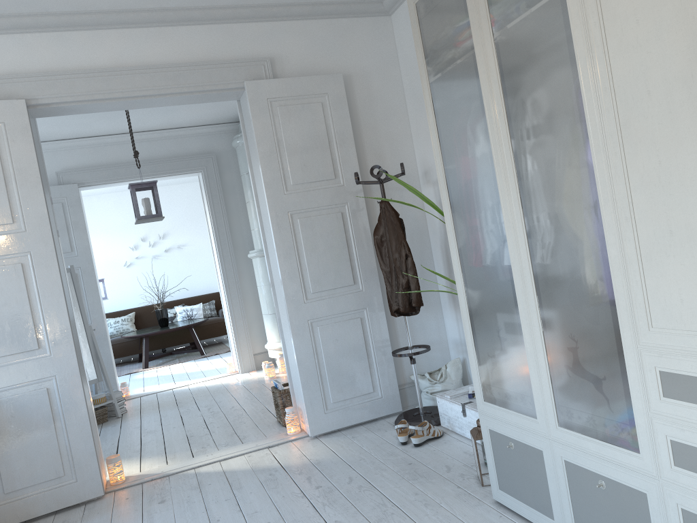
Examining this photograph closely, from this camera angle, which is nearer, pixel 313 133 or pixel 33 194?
pixel 33 194

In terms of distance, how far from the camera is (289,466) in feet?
11.5

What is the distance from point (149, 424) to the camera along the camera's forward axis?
5.19m

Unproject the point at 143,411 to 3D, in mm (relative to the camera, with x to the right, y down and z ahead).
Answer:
(-1945, 1322, 5740)

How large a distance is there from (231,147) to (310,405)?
391 cm

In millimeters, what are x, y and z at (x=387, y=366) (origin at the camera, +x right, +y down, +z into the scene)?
(267, 642, 4118)

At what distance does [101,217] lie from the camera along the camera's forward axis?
399 inches

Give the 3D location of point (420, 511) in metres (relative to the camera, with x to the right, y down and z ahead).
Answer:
(0.31, 1.04, 2.64)

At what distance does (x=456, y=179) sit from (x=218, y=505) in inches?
128

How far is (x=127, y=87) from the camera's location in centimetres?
365

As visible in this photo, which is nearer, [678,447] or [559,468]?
[678,447]

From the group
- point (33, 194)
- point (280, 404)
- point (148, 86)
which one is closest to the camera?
point (33, 194)

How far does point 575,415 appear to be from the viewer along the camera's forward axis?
3940 mm

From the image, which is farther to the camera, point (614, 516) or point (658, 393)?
point (614, 516)

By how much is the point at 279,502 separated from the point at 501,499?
44.1 inches

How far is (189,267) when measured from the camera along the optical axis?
10584 millimetres

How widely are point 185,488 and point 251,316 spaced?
11.7 ft

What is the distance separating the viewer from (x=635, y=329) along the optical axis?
5.47 ft

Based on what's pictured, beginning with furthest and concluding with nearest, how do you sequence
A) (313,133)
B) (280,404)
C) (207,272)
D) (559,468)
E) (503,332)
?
1. (207,272)
2. (503,332)
3. (280,404)
4. (313,133)
5. (559,468)

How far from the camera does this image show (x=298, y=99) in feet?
13.0

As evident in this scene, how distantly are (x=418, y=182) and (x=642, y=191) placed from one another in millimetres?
2798

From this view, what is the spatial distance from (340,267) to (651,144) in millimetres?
2654

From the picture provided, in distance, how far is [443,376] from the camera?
408cm
